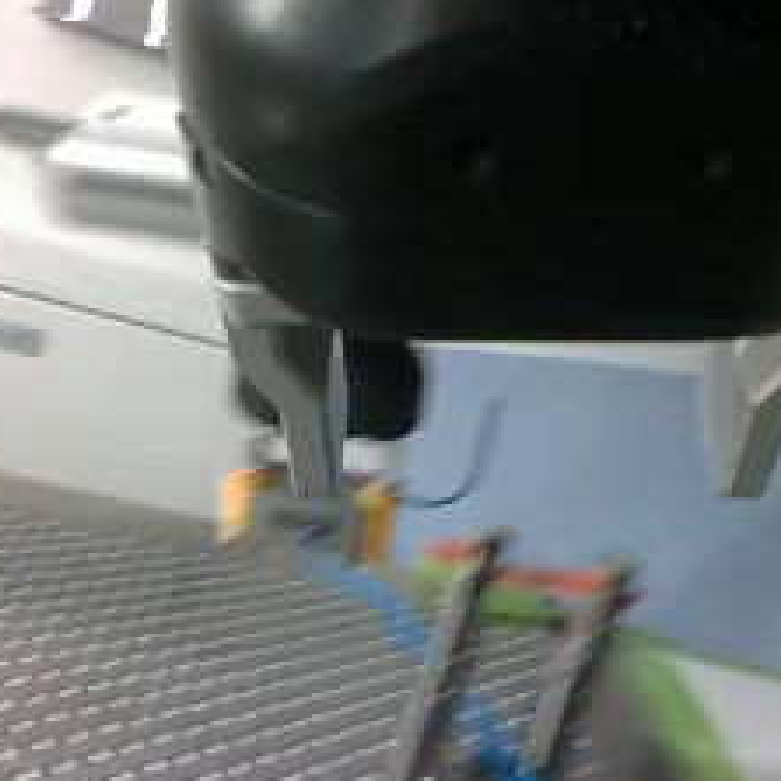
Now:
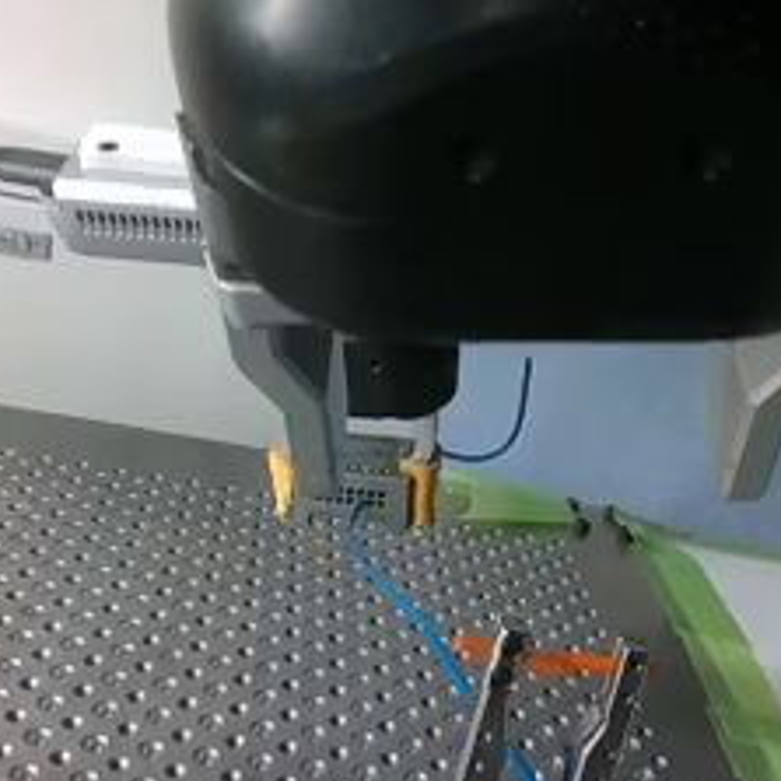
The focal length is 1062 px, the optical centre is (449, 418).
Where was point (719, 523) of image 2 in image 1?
[703, 636]
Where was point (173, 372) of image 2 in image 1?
[152, 473]
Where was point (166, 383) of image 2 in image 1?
[144, 483]
